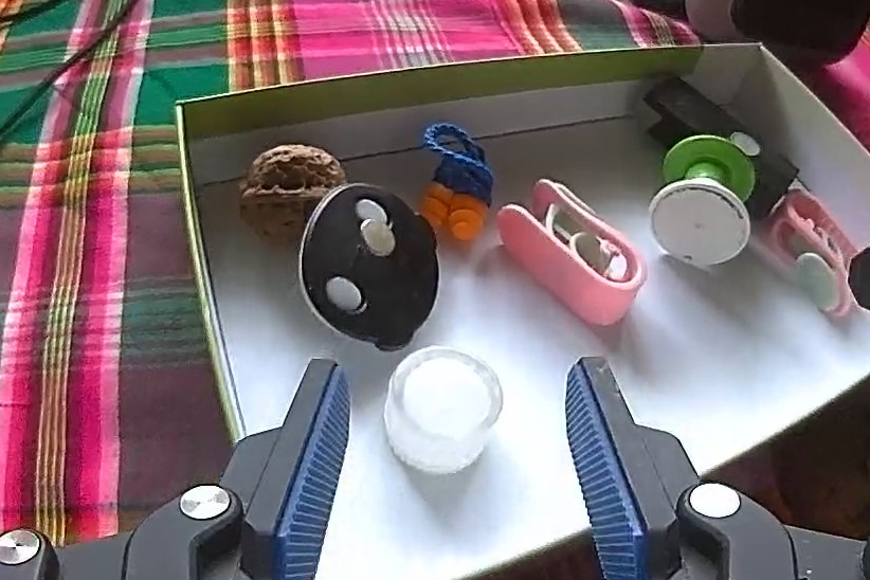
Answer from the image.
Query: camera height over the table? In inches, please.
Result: The camera is 6.2 inches above the table.
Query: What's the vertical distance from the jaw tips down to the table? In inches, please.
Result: The tool tip's height over the table is 1.5 inches.
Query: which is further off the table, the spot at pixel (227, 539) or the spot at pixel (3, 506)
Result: Of the spot at pixel (227, 539) and the spot at pixel (3, 506), the spot at pixel (227, 539) is higher.
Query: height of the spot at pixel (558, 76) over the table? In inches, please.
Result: The spot at pixel (558, 76) is 1.1 inches above the table.
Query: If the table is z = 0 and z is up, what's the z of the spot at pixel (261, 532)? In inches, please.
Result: The spot at pixel (261, 532) is 2.9 inches above the table.
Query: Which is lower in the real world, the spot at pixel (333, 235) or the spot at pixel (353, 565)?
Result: The one that's lower is the spot at pixel (353, 565).
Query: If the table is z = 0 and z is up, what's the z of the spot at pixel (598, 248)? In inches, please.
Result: Relative to the table, the height of the spot at pixel (598, 248) is 0.6 inches.
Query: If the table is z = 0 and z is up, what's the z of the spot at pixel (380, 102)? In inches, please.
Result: Measured up from the table, the spot at pixel (380, 102) is at 0.9 inches.
